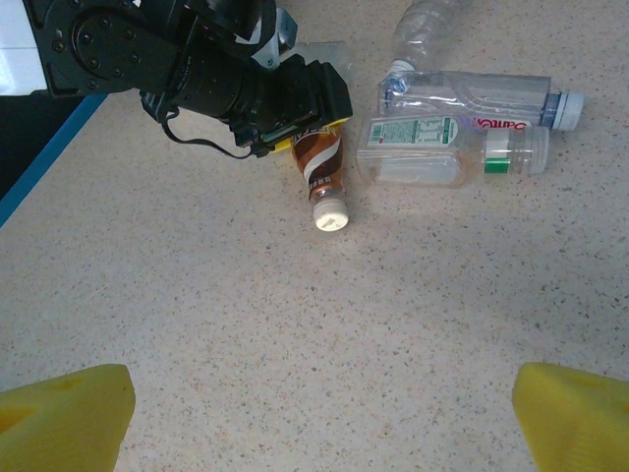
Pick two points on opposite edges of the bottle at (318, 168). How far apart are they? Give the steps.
Real size ≈ 9.9 cm
Opposite edges: (315, 130), (324, 231)
Size in pixels = √((324 − 315)² + (231 − 130)²) = 101 px
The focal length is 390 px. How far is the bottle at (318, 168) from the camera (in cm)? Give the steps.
Depth = focal length × real size / size in pixels = 390 × 9.9 / 101 = 38.2 cm
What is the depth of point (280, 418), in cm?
32.0
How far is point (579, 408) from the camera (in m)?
0.072
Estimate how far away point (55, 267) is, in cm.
49.8
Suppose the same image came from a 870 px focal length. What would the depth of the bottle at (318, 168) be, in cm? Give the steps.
Depth = focal length × real size / size in pixels = 870 × 9.9 / 101 = 85.3 cm
